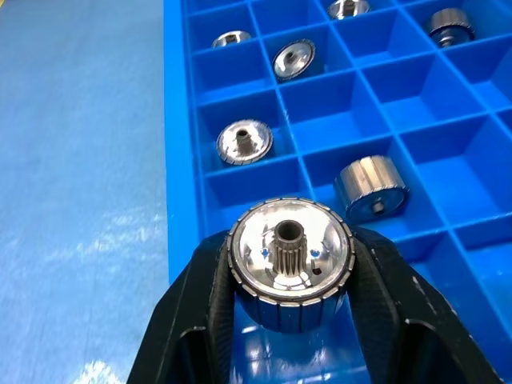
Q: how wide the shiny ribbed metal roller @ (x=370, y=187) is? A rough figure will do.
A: 3 centimetres
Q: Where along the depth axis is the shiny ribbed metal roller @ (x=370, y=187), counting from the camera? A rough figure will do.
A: 15 centimetres
